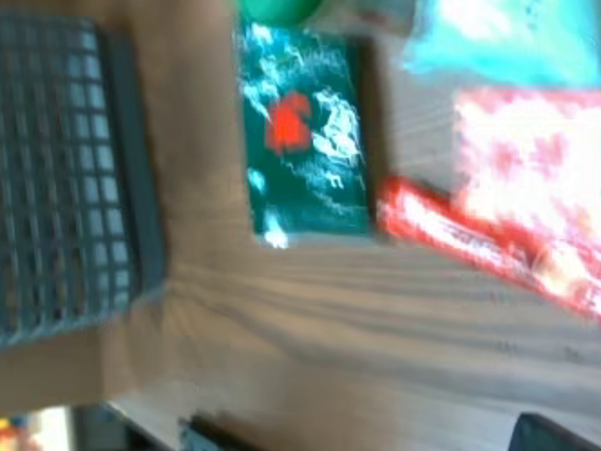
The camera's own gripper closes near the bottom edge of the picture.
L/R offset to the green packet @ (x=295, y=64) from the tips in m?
0.041 right
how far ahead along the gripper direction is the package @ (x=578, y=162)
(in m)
0.116
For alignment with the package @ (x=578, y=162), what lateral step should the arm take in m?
0.118 right
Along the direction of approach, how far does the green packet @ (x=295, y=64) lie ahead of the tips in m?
0.293
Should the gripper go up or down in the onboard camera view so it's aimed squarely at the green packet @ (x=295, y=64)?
up
